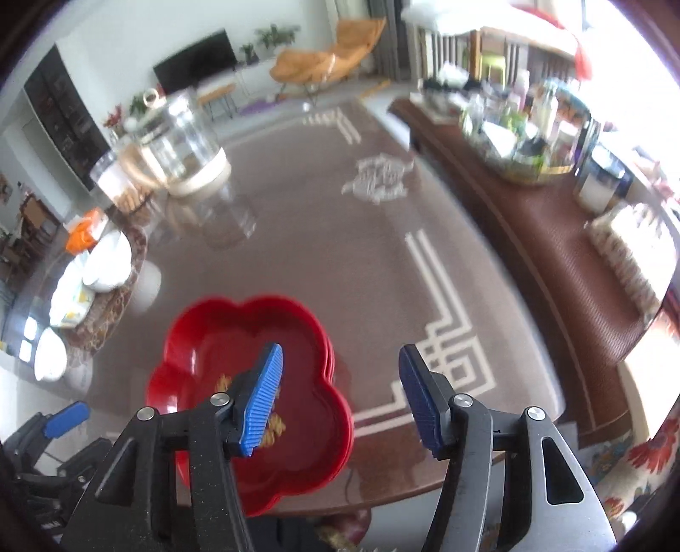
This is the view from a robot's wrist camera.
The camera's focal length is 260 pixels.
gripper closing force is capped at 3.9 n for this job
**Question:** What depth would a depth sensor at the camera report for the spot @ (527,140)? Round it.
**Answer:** 0.37 meters

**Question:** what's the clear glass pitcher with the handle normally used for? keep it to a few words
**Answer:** holding and pouring drinks

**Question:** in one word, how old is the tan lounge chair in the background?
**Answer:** unknown

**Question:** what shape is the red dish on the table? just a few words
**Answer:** like a flower with rounded petals

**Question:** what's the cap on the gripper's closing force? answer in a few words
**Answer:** 3.9 n

